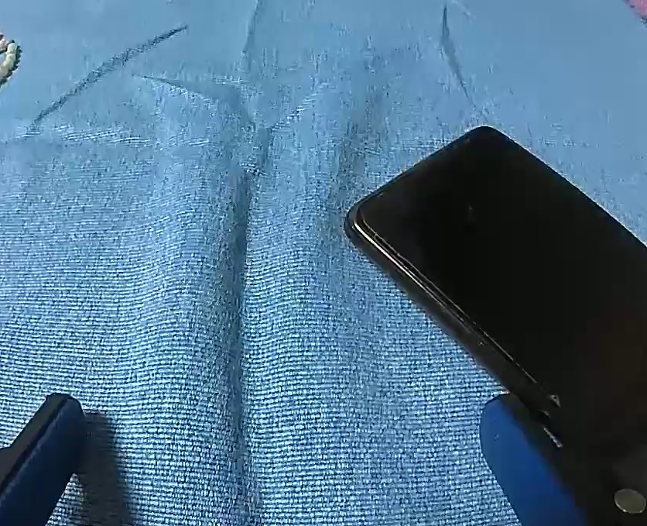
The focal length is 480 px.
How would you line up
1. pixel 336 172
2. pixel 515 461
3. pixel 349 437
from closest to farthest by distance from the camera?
pixel 515 461
pixel 349 437
pixel 336 172

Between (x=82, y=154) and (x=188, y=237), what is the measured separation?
62 mm

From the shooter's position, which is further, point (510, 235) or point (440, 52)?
point (440, 52)

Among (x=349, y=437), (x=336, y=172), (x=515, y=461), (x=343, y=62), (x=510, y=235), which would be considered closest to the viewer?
(x=515, y=461)

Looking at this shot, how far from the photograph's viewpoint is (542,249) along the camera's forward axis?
0.441 feet

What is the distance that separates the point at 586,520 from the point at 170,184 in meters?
0.147

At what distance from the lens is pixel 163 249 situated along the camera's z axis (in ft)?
0.449

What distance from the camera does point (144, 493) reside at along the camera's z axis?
0.321ft

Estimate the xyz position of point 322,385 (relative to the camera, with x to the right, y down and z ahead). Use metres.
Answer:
(0.000, 0.031, 0.117)

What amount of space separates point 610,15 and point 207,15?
0.278m

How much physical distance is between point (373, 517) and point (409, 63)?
0.180 m

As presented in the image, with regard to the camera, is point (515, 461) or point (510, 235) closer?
point (515, 461)

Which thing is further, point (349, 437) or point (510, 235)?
point (510, 235)

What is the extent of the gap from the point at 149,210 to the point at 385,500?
4.34 inches

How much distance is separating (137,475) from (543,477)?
9.0 centimetres

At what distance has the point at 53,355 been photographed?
0.115 meters

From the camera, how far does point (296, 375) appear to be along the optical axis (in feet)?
0.387

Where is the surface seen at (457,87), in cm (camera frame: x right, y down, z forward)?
(5.9, -7.6, 19.1)

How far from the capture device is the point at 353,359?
0.121 m

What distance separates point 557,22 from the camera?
0.243 m

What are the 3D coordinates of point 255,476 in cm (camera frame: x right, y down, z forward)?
(-1.5, 5.0, 10.3)

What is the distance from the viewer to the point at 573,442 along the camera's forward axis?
4.01 inches

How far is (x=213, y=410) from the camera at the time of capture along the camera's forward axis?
0.363 ft
